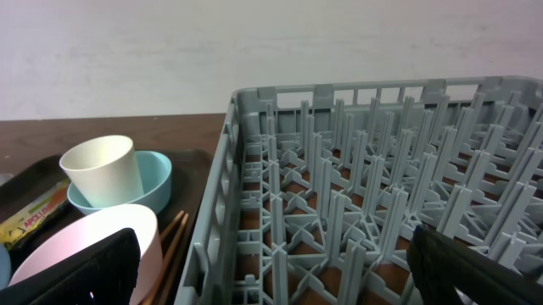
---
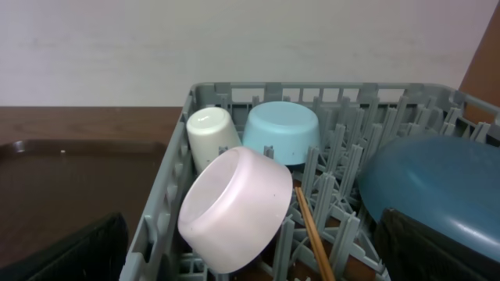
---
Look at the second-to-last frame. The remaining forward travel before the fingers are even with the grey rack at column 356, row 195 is 22.0 cm.
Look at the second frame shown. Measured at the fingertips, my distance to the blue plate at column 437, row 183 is 20.1 cm.
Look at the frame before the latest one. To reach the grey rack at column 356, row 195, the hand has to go right.
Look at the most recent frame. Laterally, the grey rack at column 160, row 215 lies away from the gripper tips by 7.3 cm left.
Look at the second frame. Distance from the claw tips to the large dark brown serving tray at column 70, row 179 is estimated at 38.2 cm.
